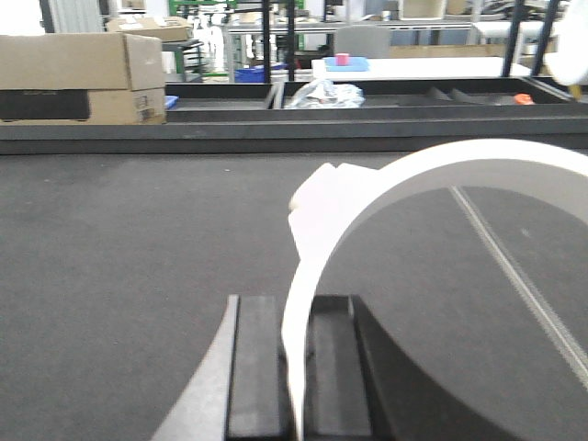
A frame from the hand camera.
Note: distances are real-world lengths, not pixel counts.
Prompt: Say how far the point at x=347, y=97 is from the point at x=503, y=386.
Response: approx. 1.471m

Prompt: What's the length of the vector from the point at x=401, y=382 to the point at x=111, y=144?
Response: approx. 1.191m

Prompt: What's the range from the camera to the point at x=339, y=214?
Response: approx. 0.143m

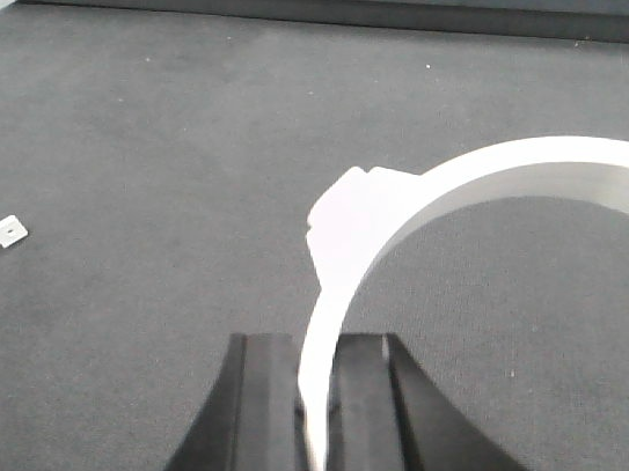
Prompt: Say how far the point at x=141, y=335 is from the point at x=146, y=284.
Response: approx. 0.055m

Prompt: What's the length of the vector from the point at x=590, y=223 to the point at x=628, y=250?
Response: approx. 0.041m

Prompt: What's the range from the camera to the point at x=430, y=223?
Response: approx. 0.527m

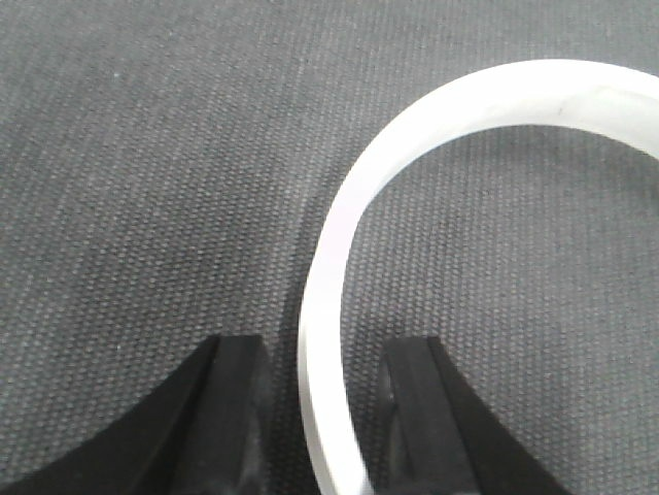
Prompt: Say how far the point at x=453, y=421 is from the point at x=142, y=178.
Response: approx. 0.101m

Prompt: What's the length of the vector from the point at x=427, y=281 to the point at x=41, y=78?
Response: approx. 0.123m

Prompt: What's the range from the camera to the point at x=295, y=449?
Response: approx. 0.122m

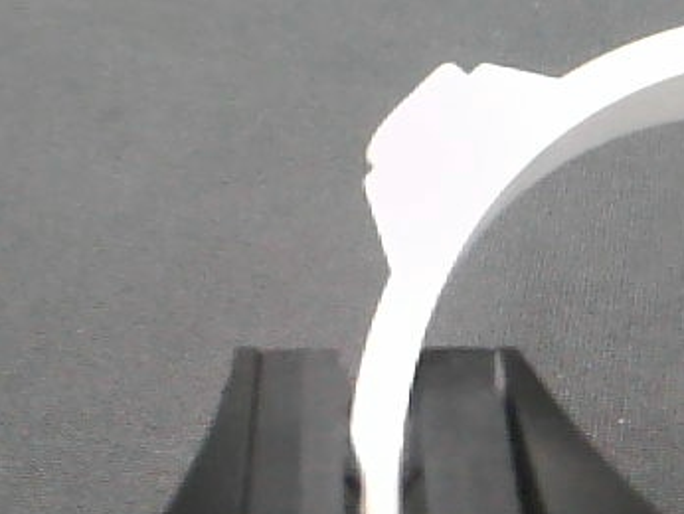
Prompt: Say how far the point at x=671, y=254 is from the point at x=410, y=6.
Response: approx. 0.209m

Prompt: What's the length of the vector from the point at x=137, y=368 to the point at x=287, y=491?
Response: approx. 0.317m

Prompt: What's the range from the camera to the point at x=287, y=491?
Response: approx. 0.092m

